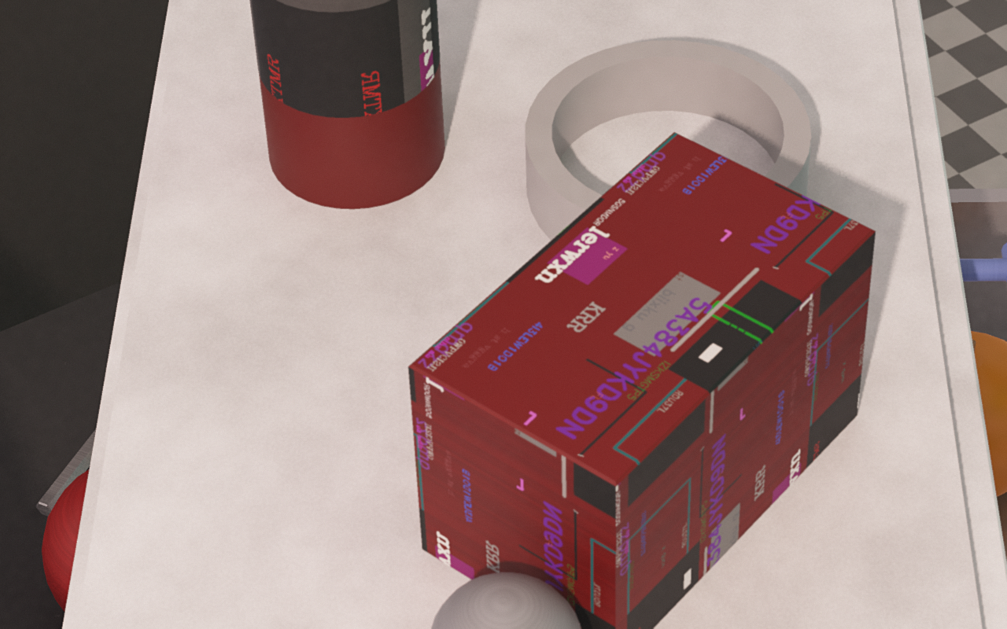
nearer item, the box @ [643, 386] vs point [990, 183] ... the box @ [643, 386]
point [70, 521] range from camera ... 111.1 centimeters
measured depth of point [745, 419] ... 72.8 centimeters
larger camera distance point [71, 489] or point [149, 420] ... point [71, 489]
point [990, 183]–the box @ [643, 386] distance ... 203.6 centimeters
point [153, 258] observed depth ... 85.7 centimeters
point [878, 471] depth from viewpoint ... 78.3 centimeters
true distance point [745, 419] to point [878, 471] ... 7.3 centimeters
